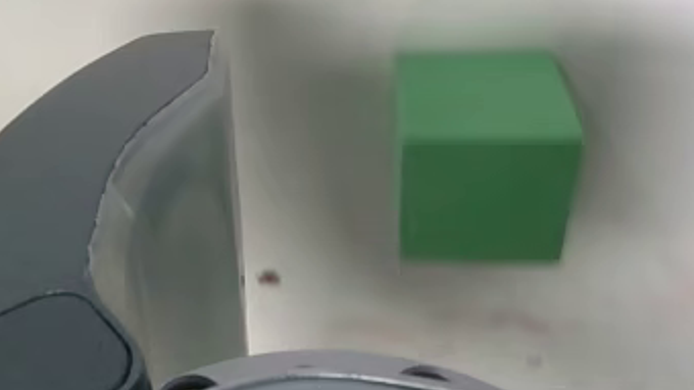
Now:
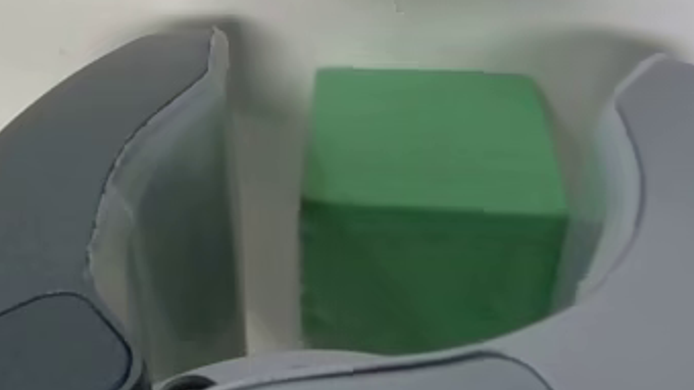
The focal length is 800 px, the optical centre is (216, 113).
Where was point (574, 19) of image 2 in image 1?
[576, 14]
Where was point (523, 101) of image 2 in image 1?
[543, 71]
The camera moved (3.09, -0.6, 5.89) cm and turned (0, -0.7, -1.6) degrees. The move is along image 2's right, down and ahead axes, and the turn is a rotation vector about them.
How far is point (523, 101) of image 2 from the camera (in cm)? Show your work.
Match in image 1: (543, 71)
Lens distortion: small
Without the rotation = (543, 71) rotated by (0, 0.7, 1.6) degrees = (556, 80)
Shift in x = 556 − 523 = 33 px
Pixels from centre = 556 − 216 = 340 px
Depth = (focal length × move right − pixels from centre × move ahead) ÷ shift = (800 × 3.09 − 340 × 5.89) ÷ 33 = (2472 − 2002.6) ÷ 33 = 469.4 ÷ 33 = 14.2 cm
